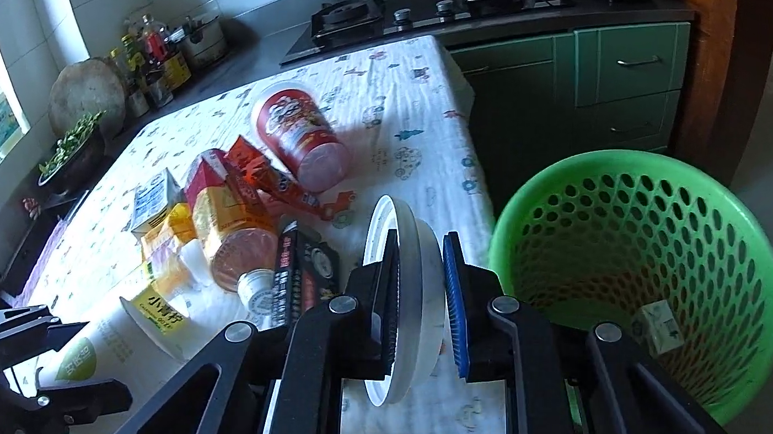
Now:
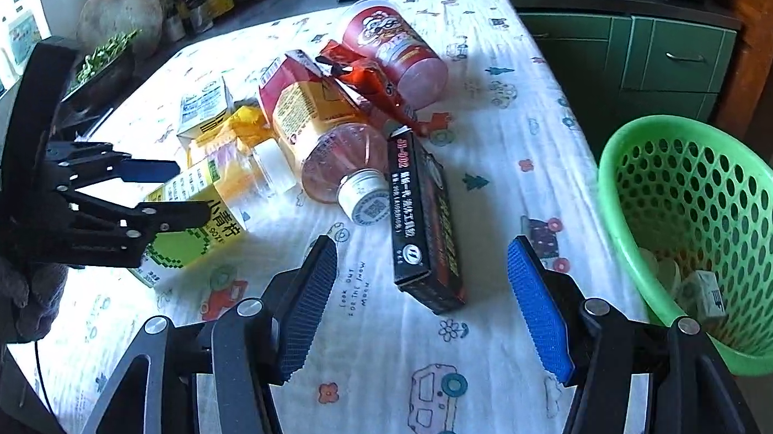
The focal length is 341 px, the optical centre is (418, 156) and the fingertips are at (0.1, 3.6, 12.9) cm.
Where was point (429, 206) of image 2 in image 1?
[300, 302]
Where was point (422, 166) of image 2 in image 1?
[302, 262]
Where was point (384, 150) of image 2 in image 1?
[274, 248]
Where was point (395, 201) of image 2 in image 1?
[275, 299]
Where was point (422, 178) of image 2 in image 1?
[299, 275]
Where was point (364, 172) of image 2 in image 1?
[254, 272]
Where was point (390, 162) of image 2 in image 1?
[277, 260]
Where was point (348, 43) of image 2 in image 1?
[258, 132]
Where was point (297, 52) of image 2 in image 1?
[211, 152]
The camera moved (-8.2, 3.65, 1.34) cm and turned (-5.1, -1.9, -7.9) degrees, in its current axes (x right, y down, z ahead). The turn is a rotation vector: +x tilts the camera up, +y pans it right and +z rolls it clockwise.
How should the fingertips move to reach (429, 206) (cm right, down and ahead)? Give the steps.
Same point in image 1: (300, 302)
Lens distortion: too large to triangulate
Depth by eye ~ 18.3 cm
Right of the camera = (x - centre x) * depth / focal length = (429 - 418) * 18.3 / 341 = 0.6 cm
Down from the camera = (y - centre y) * depth / focal length = (206 - 156) * 18.3 / 341 = 2.7 cm
From the fingertips = (right, down, depth) - fingertips = (0.6, 2.7, 18.3) - (0.1, 3.6, 12.9) = (0.5, -0.9, 5.4) cm
If I closed now, would that point be between the fingertips? no
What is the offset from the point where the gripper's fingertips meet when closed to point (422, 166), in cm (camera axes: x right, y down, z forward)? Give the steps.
Same point in image 1: (302, 262)
Lens distortion: too large to triangulate
Depth by eye ~ 20.8 cm
Right of the camera = (x - centre x) * depth / focal length = (422 - 418) * 20.8 / 341 = 0.2 cm
Down from the camera = (y - centre y) * depth / focal length = (166 - 156) * 20.8 / 341 = 0.6 cm
From the fingertips = (right, down, depth) - fingertips = (0.2, 0.6, 20.8) - (0.1, 3.6, 12.9) = (0.1, -3.0, 7.9) cm
If I closed now, would that point be between the fingertips? no
